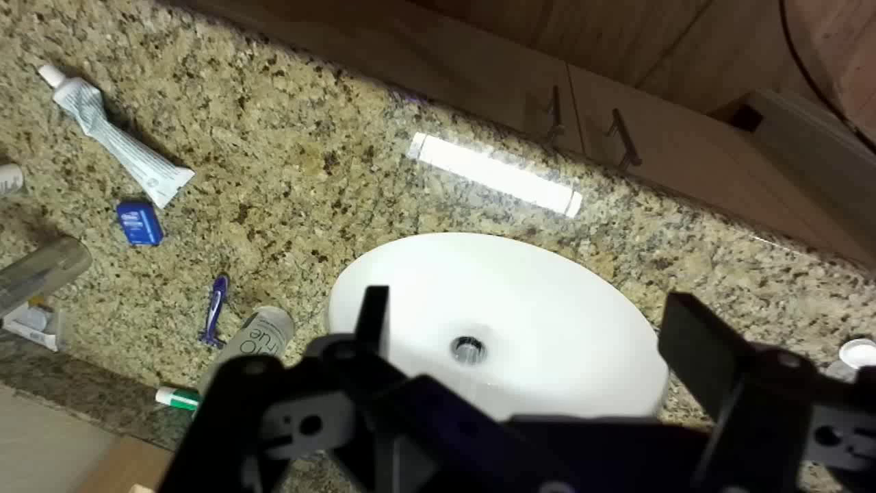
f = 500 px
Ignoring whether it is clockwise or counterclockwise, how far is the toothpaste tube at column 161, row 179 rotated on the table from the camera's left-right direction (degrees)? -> 45
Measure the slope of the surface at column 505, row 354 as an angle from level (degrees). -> 6
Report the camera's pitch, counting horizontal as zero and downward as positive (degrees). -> 59
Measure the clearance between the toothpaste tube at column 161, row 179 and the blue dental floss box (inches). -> 1.5
